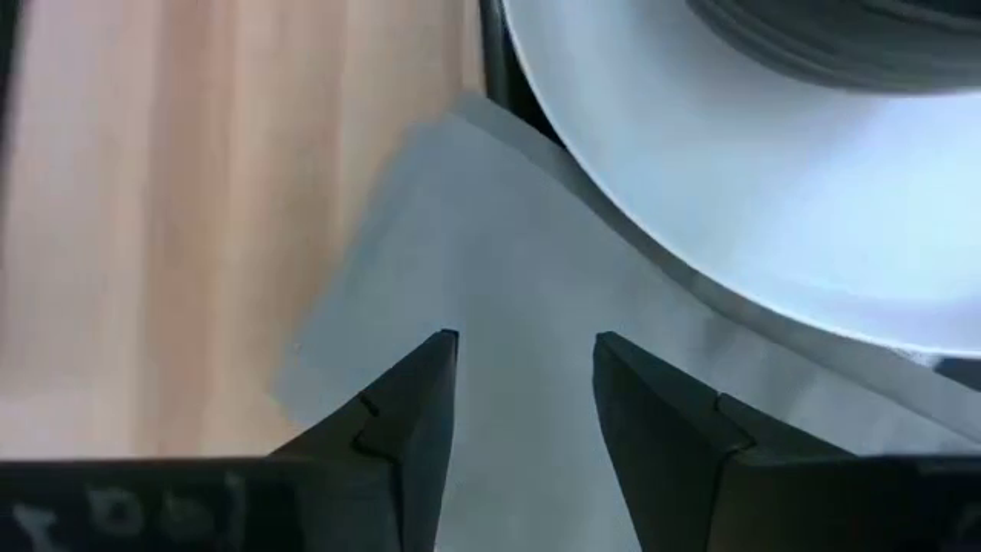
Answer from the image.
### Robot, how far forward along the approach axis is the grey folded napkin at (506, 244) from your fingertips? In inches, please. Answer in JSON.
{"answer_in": 2.8}

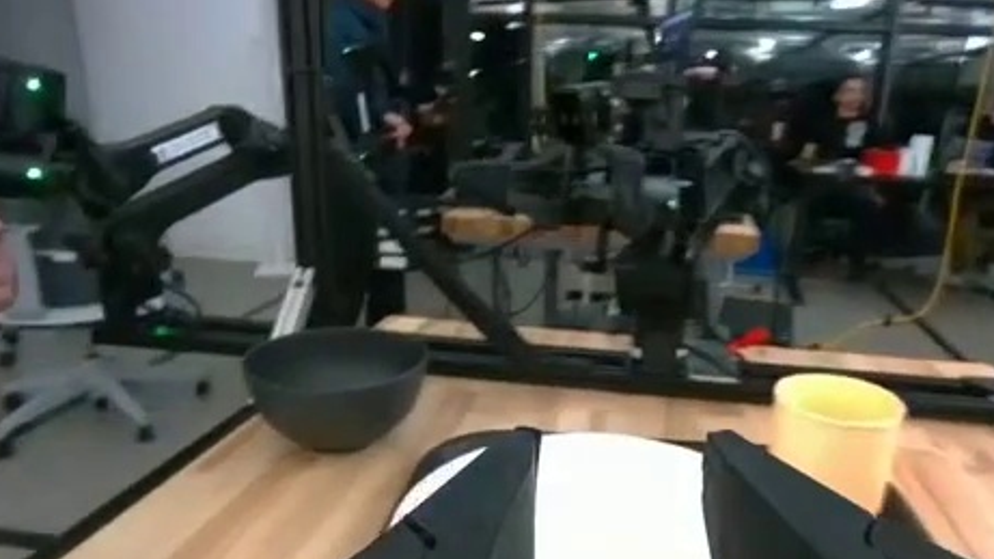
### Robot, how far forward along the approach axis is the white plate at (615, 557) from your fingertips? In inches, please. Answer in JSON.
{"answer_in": 11.1}

